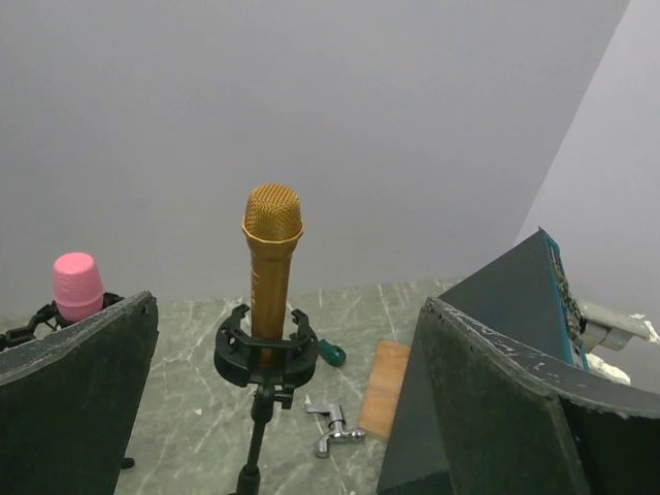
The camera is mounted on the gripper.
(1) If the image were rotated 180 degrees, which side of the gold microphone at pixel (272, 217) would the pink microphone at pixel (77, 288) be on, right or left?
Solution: Right
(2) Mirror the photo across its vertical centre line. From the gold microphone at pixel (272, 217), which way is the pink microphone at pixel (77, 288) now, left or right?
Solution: Right
